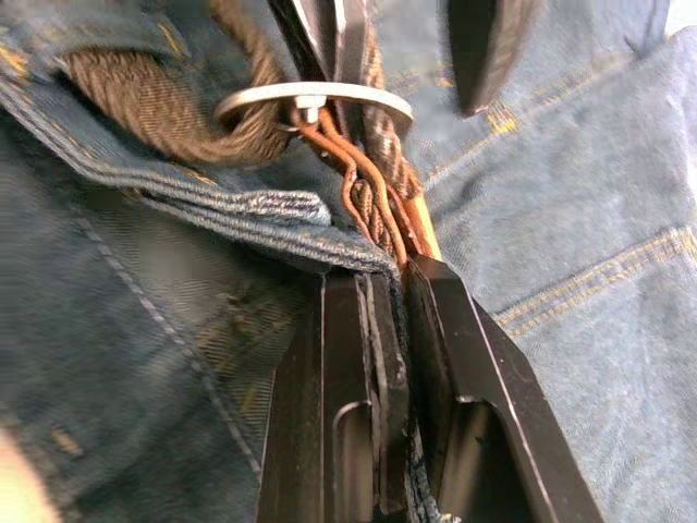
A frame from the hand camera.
**Tell me if the braided belt at (377,151) is nearer to the camera than 20 centimetres.**
Yep.

**please estimate depth for the spot at pixel (137,361)**
Approx. 12.2 centimetres.

**Estimate the distance from the camera to the buckle at (316,100).**
Approx. 8.9 centimetres.

**How far away does the spot at pixel (530,167) sit from the point where this was shot?**
Approx. 19.2 centimetres.

**How much farther into the scene does the spot at pixel (520,204) lie than the spot at pixel (387,137)?**
Approx. 8.7 centimetres.

